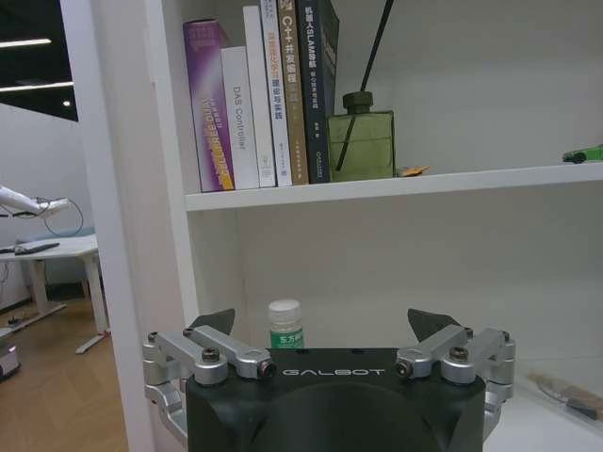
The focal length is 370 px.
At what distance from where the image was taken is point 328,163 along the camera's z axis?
44.8cm

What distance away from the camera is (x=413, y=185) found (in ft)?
1.293

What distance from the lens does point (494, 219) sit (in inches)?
24.88

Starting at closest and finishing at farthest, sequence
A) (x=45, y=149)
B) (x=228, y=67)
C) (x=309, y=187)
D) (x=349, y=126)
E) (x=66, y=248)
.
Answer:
(x=309, y=187)
(x=228, y=67)
(x=349, y=126)
(x=66, y=248)
(x=45, y=149)

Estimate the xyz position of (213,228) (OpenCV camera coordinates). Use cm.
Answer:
(-12.1, -0.1, 50.8)

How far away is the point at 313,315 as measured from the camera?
66.9 cm

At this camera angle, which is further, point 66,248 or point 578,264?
point 66,248

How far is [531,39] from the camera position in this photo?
1.941ft

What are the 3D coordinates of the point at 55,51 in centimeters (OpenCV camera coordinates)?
(-302.3, -218.0, 452.2)

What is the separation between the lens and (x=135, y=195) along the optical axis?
0.666 metres

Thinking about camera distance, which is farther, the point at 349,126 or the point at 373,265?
the point at 373,265

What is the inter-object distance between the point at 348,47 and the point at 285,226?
0.315m

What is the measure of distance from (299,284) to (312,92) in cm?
34.5

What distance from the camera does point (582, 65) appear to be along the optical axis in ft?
1.946

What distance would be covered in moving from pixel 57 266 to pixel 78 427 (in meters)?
2.557

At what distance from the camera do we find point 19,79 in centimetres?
429.6

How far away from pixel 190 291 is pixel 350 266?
31.5 centimetres

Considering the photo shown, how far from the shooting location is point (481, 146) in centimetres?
61.7

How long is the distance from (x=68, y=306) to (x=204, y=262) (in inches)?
152.85

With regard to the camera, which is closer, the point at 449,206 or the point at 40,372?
the point at 449,206

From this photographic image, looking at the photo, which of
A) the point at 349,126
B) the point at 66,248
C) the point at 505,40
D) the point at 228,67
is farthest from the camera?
the point at 66,248

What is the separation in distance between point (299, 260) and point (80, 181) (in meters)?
4.806

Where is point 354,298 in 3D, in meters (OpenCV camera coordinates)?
(0.095, 0.123, 0.662)
